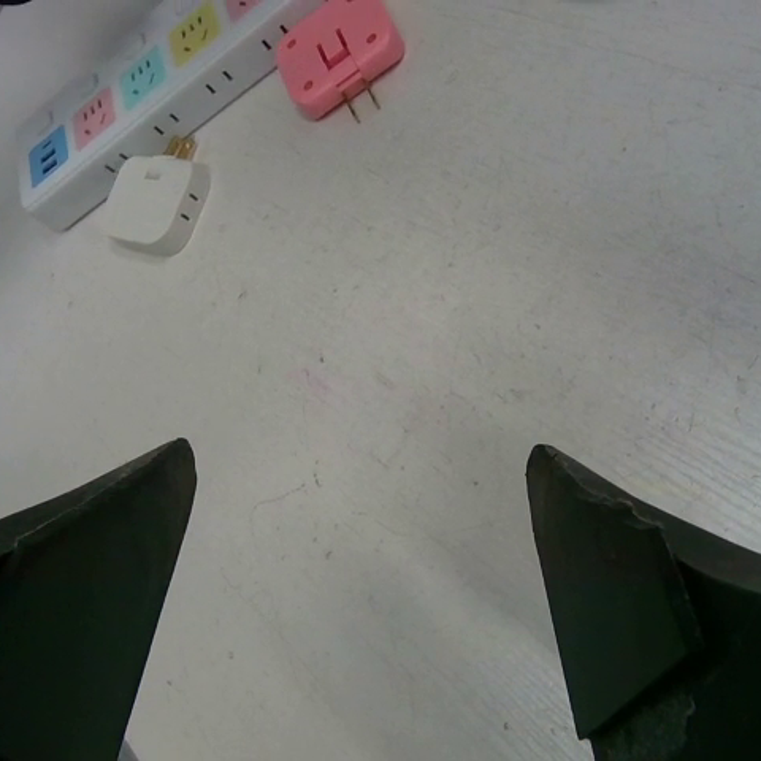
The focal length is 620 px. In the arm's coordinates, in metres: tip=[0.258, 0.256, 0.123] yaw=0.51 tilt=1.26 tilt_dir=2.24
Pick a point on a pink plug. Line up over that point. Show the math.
Pink plug: at (330, 59)
Going straight down, the gripper lands at: (494, 515)
Offset right in the picture ≈ -0.068 m
Offset up in the picture ≈ 0.237 m
Picture right, in the arm's axes = (cos(yaw), sin(yaw)) = (cos(0.51), sin(0.51)) = (0.873, 0.488)
Picture up, in the arm's axes = (-sin(yaw), cos(yaw)) = (-0.488, 0.873)
Move = offset right · picture right + offset up · picture up = -0.068 · (0.873, 0.488) + 0.237 · (-0.488, 0.873) = (-0.175, 0.174) m
Goal = tip + move = (0.258, 0.256) + (-0.175, 0.174) = (0.083, 0.430) m
Length of the move = √((-0.175)² + 0.174²) = 0.247 m
Lined up already (within 0.02 m)? 0.247 ≥ 0.02, so no
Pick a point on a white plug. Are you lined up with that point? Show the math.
White plug: at (157, 197)
Going straight down, the gripper lands at: (494, 515)
Offset right in the picture ≈ -0.188 m
Offset up in the picture ≈ 0.193 m
Picture right, in the arm's axes = (cos(yaw), sin(yaw)) = (cos(0.51), sin(0.51)) = (0.873, 0.488)
Picture up, in the arm's axes = (-sin(yaw), cos(yaw)) = (-0.488, 0.873)
Move = offset right · picture right + offset up · picture up = -0.188 · (0.873, 0.488) + 0.193 · (-0.488, 0.873) = (-0.258, 0.077) m
Goal = tip + move = (0.258, 0.256) + (-0.258, 0.077) = (0.000, 0.333) m
Length of the move = √((-0.258)² + 0.077²) = 0.269 m
Lined up (within 0.02 m)? 0.269 ≥ 0.02, so no
